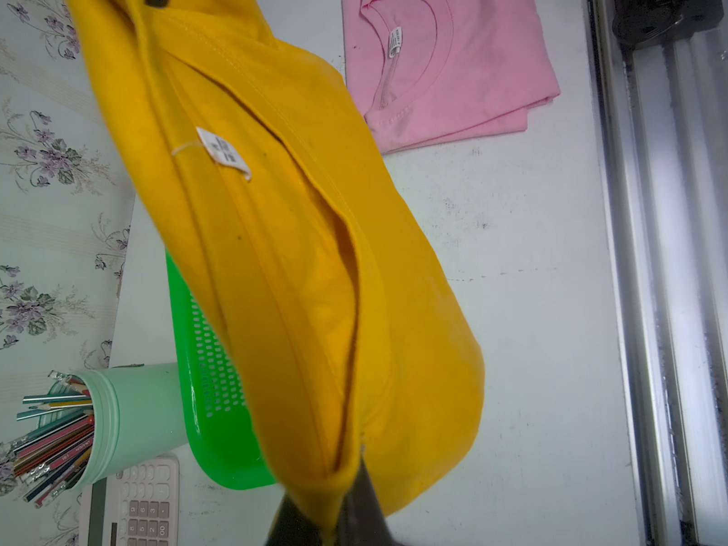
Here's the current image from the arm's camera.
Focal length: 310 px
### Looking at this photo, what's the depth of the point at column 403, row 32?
416 mm.

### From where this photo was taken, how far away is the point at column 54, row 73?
446 mm.

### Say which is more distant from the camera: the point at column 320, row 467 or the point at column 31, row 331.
The point at column 31, row 331.

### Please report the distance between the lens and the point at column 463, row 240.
355 mm.

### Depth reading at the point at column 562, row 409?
307 mm.

